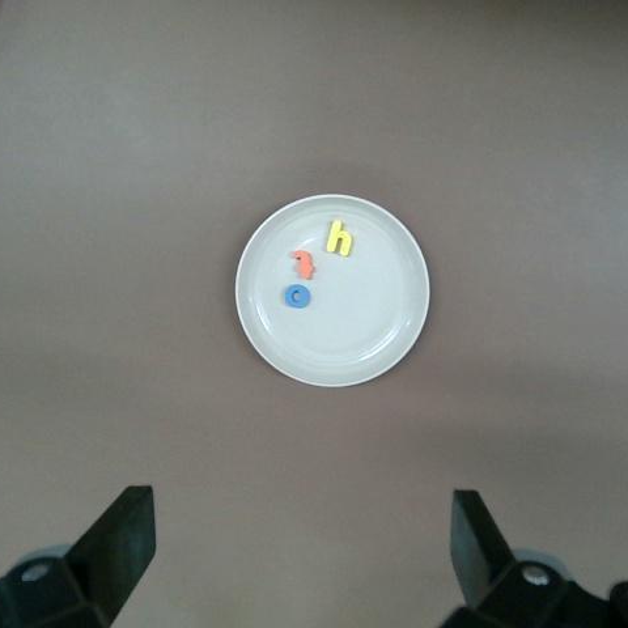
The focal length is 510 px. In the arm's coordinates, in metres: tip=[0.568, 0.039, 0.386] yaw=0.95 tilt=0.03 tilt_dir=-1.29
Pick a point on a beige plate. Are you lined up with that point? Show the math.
Beige plate: at (351, 334)
Going straight down, the gripper lands at: (333, 322)
Error right in the picture ~ 0.019 m
Error up in the picture ~ -0.012 m
Picture right, in the arm's axes = (cos(yaw), sin(yaw)) = (cos(0.95), sin(0.95)) = (0.582, 0.813)
Picture up, in the arm's axes = (-sin(yaw), cos(yaw)) = (-0.813, 0.582)
Move = error right * picture right + error up * picture up = 0.019 * (0.582, 0.813) + (-0.012) * (-0.813, 0.582) = (0.021, 0.008) m
New position = tip + move = (0.568, 0.039) + (0.021, 0.008) = (0.589, 0.047) m
Length of the move = sqrt(0.021**2 + 0.008**2) = 0.022 m
Lined up (within 0.02 m)? 0.022 >= 0.02, so no
